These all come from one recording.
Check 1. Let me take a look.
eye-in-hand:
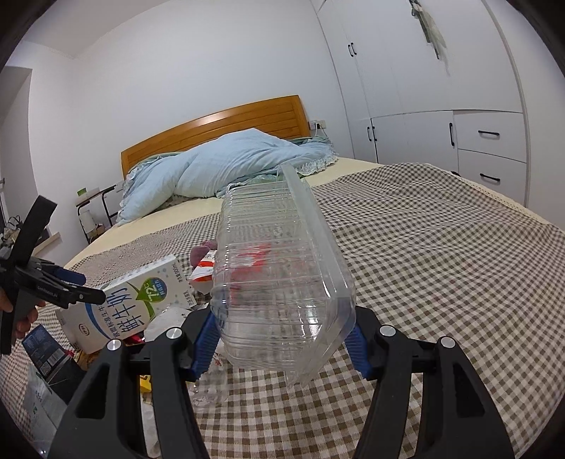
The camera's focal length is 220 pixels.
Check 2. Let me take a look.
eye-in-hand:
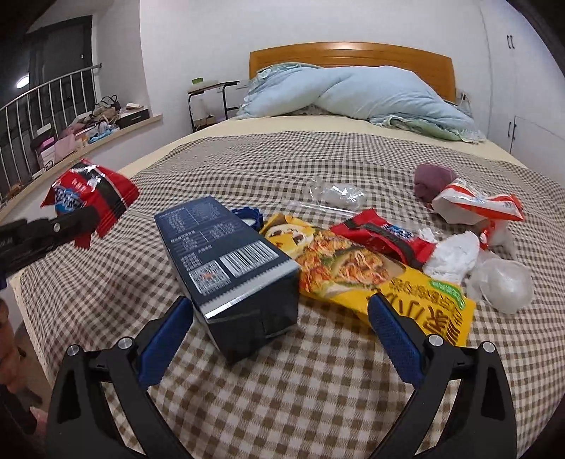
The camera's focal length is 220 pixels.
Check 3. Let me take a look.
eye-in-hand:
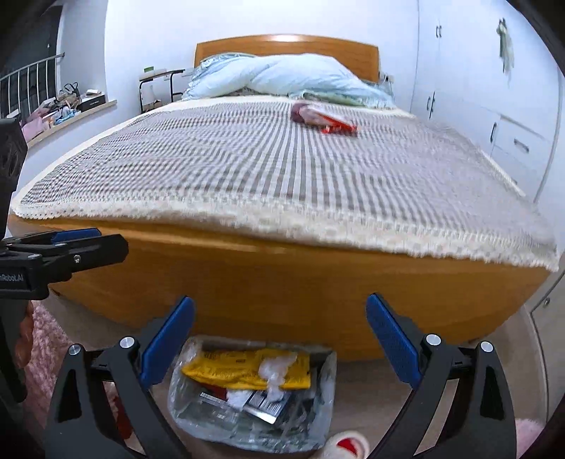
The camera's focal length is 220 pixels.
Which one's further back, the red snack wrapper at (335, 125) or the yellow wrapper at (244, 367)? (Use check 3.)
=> the red snack wrapper
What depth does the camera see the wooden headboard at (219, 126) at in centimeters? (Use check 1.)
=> 163.4 cm
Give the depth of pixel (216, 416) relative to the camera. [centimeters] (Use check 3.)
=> 28.1 cm
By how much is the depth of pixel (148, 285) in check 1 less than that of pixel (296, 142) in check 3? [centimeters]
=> 13.4 cm
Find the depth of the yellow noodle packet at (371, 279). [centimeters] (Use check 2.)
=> 14.6 cm
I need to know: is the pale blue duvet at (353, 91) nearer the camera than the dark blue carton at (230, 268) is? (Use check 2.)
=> no
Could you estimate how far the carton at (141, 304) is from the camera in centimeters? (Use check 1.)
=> 22.2 cm
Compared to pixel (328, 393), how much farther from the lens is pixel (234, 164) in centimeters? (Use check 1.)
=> 83.7 cm
